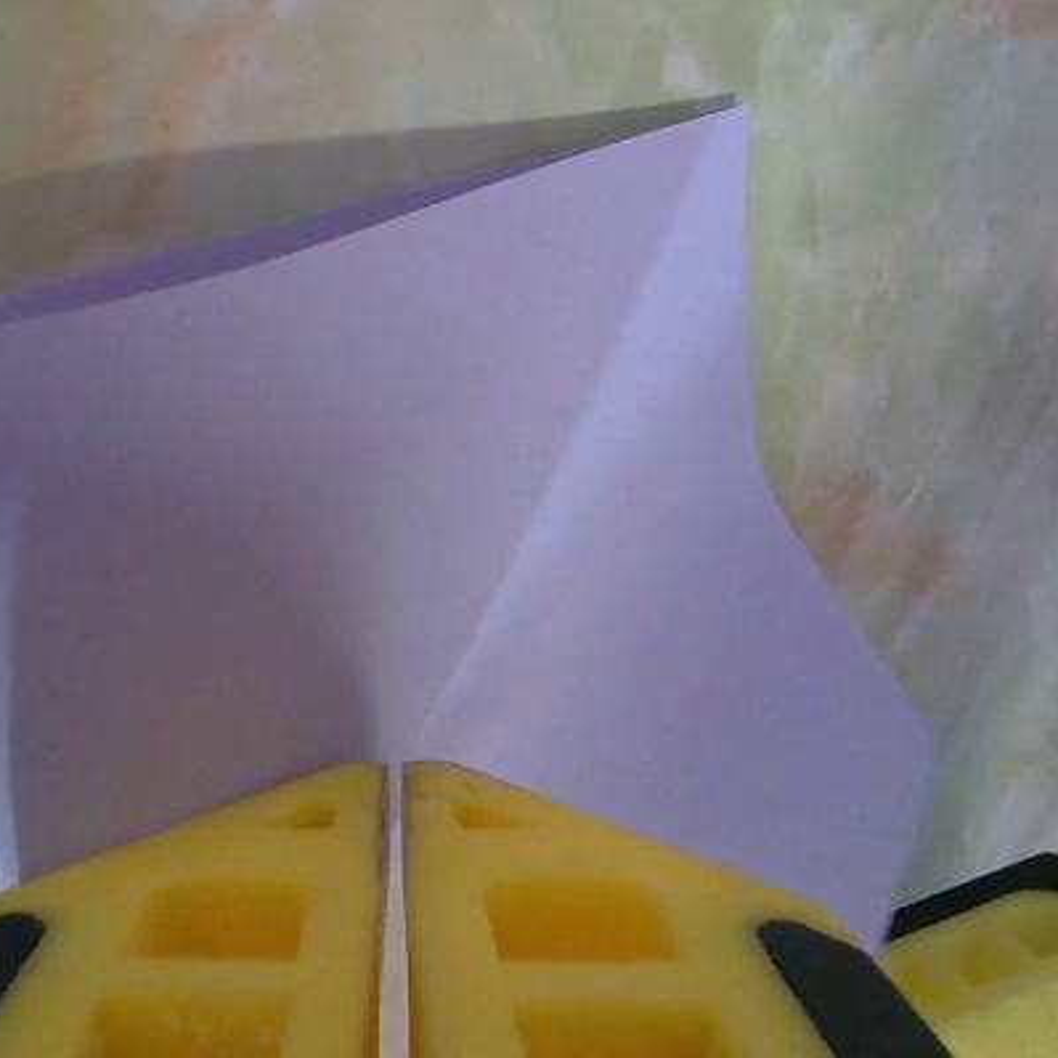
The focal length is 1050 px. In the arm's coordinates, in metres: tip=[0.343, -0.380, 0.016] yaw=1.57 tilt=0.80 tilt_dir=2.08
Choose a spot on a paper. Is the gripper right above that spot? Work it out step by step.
Paper: at (383, 505)
Spot straight below the gripper: (393, 746)
Gap right in the picture ~ -0.002 m
Gap up in the picture ~ 0.023 m
Picture right, in the arm's axes = (cos(yaw), sin(yaw)) = (cos(1.57), sin(1.57)) = (0.001, 1.000)
Picture up, in the arm's axes = (-sin(yaw), cos(yaw)) = (-1.000, 0.001)
Move = gap right * picture right + gap up * picture up = -0.002 * (0.001, 1.000) + 0.023 * (-1.000, 0.001) = (-0.023, -0.002) m
New position = tip + move = (0.343, -0.380) + (-0.023, -0.002) = (0.320, -0.382) m
Distance to move = sqrt((-0.023)**2 + (-0.002)**2) = 0.023 m
Lined up (within 0.02 m)? 0.023 >= 0.02, so no
